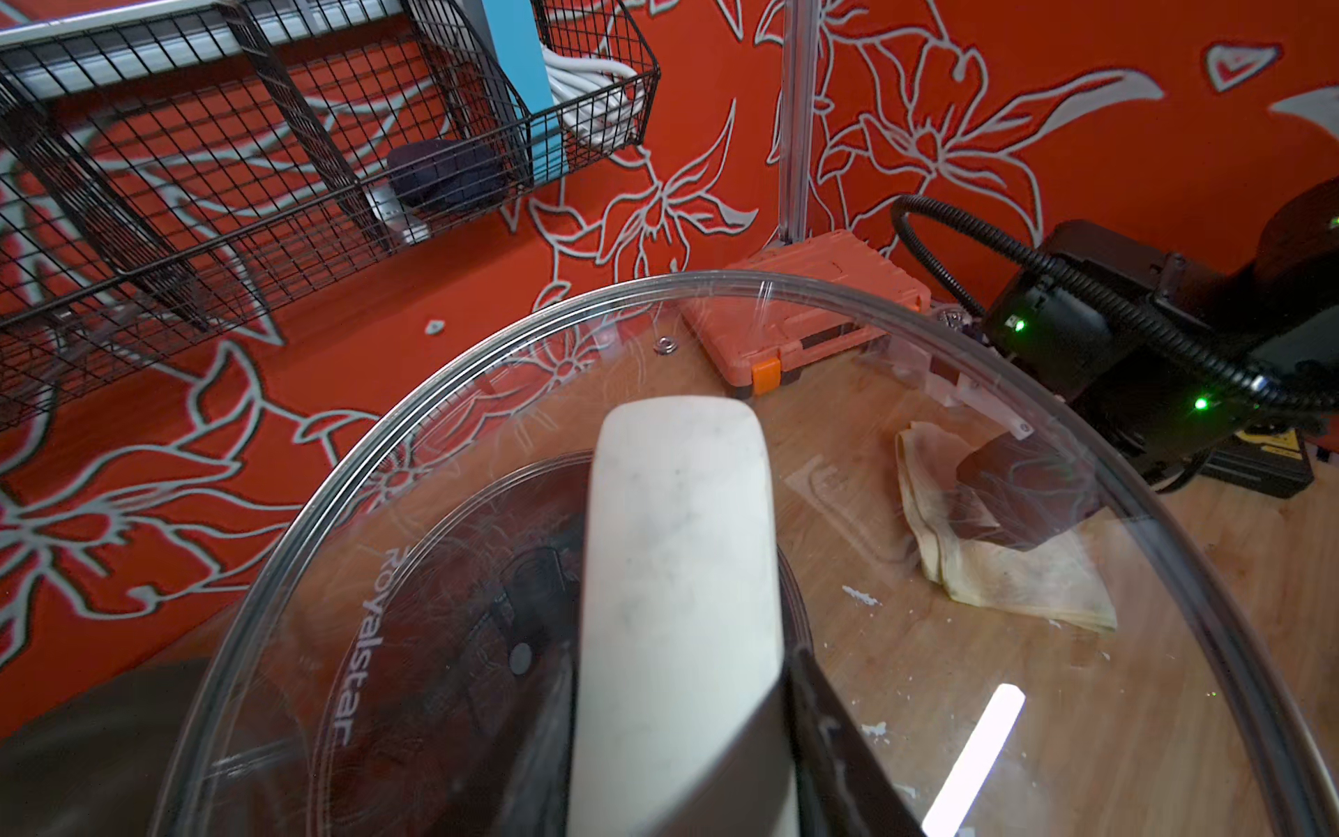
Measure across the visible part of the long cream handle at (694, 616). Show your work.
Physical size ~ 3.7 cm
Edges: (580, 616), (780, 616)
Size in the image = 780 - 580 = 200 px
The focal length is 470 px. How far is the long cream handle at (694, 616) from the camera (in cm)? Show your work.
Distance from the camera = focal length * physical size / size in the image = 470 * 3.7 / 200 = 8.7 cm
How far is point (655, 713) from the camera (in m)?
0.079
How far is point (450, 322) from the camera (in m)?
0.506
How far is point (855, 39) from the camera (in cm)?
60.7
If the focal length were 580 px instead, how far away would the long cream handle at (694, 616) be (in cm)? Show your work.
Distance from the camera = focal length * physical size / size in the image = 580 * 3.7 / 200 = 10.7 cm
